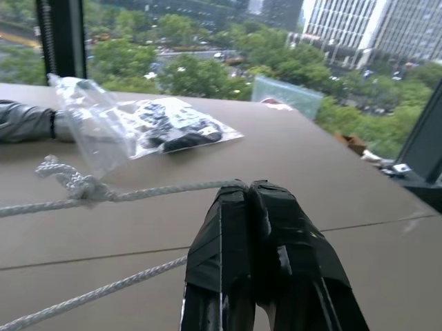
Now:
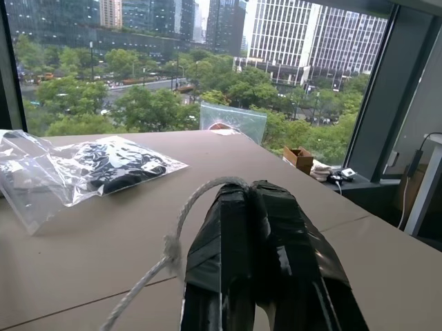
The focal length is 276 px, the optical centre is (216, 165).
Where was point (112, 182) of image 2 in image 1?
[173, 141]
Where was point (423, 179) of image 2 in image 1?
out of view
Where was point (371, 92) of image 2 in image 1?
[438, 82]
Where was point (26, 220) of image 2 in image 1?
[94, 166]
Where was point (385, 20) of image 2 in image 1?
out of view
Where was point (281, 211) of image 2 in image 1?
on the gripper
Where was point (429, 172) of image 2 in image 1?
out of view
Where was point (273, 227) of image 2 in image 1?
on the gripper
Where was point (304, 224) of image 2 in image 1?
on the gripper
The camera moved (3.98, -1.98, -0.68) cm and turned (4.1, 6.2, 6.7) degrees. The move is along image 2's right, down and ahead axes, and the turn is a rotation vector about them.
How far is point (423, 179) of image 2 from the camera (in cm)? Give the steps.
Same point in image 1: out of view, so can't triangulate
Depth by eye ≈ 106.8 cm
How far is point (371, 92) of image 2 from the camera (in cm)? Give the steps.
Same point in image 1: (438, 82)
Lens distortion: small
Without the rotation = (438, 82) rotated by (-4.1, -6.2, -6.7) degrees = (380, 87)
Disparity in x = 380 - 371 = 9 px, too small to triangulate
Depth by eye ≈ 118.8 cm
